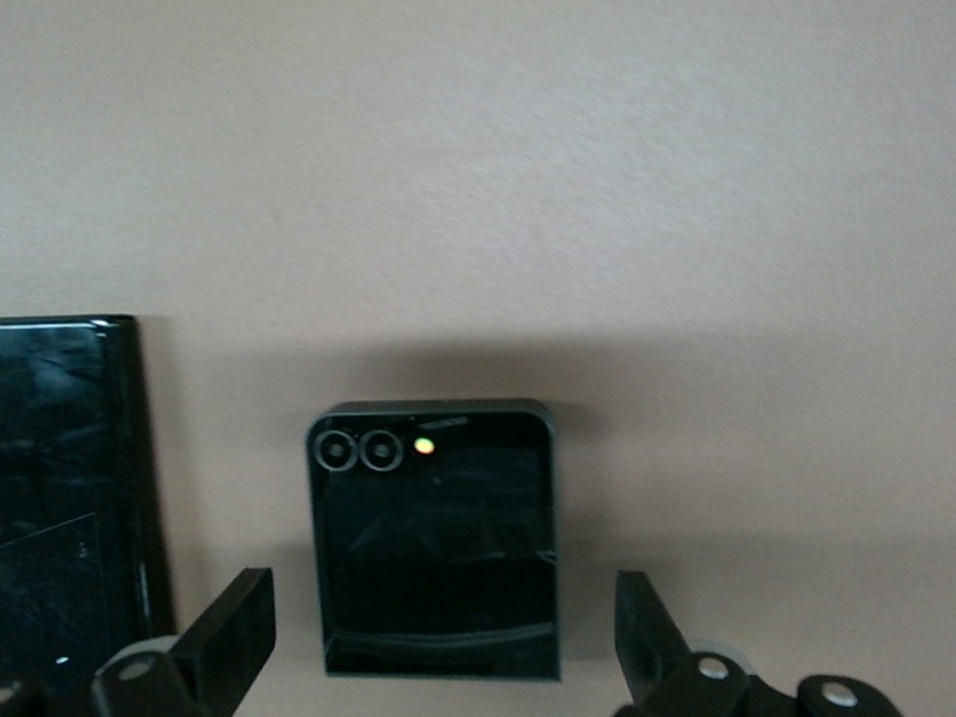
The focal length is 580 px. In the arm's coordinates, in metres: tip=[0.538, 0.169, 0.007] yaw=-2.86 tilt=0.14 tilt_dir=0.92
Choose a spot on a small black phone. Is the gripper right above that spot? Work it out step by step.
Small black phone: at (433, 538)
Going straight down, the gripper lands at: (446, 583)
Offset right in the picture ≈ -0.003 m
Offset up in the picture ≈ 0.015 m
Picture right, in the arm's axes = (cos(yaw), sin(yaw)) = (cos(-2.86), sin(-2.86)) = (-0.961, -0.278)
Picture up, in the arm's axes = (-sin(yaw), cos(yaw)) = (0.278, -0.961)
Move = offset right × picture right + offset up × picture up = -0.003 × (-0.961, -0.278) + 0.015 × (0.278, -0.961) = (0.007, -0.014) m
Goal = tip + move = (0.538, 0.169) + (0.007, -0.014) = (0.545, 0.155) m
Distance to move = √(0.007² + (-0.014)²) = 0.016 m
Lined up (within 0.02 m)? 0.016 < 0.02, so yes
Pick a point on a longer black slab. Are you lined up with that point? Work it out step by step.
Longer black slab: at (67, 493)
Going straight down, the gripper lands at: (446, 583)
Offset right in the picture ≈ -0.120 m
Offset up in the picture ≈ 0.022 m
Picture right, in the arm's axes = (cos(yaw), sin(yaw)) = (cos(-2.86), sin(-2.86)) = (-0.961, -0.278)
Picture up, in the arm's axes = (-sin(yaw), cos(yaw)) = (0.278, -0.961)
Move = offset right × picture right + offset up × picture up = -0.120 × (-0.961, -0.278) + 0.022 × (0.278, -0.961) = (0.121, 0.012) m
Goal = tip + move = (0.538, 0.169) + (0.121, 0.012) = (0.659, 0.181) m
Distance to move = √(0.121² + 0.012²) = 0.122 m
Lined up (within 0.02 m)? 0.122 ≥ 0.02, so no
